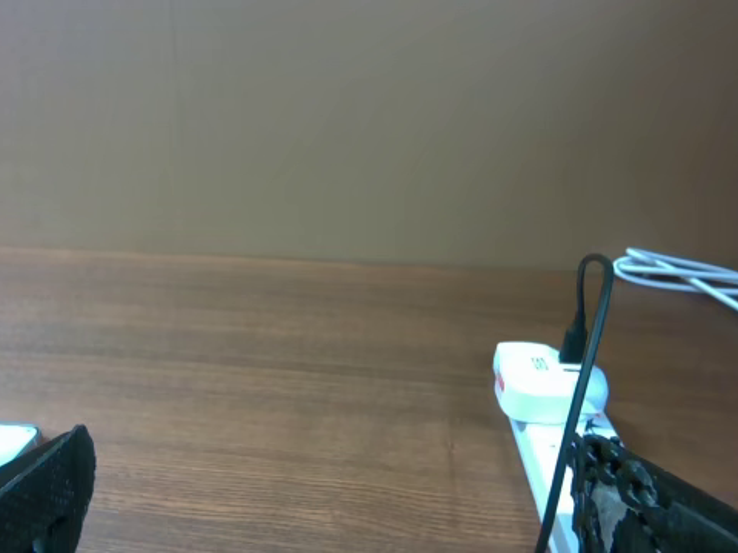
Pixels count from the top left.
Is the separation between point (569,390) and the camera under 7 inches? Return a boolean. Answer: False
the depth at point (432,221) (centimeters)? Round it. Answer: It's roughly 62 centimeters from the lens.
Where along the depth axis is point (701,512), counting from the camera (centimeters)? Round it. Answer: It's roughly 7 centimeters from the lens.
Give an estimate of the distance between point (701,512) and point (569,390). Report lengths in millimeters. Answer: Best guess: 285 millimeters.
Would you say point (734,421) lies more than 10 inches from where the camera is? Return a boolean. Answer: True
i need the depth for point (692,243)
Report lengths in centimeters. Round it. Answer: Roughly 64 centimeters from the viewpoint.
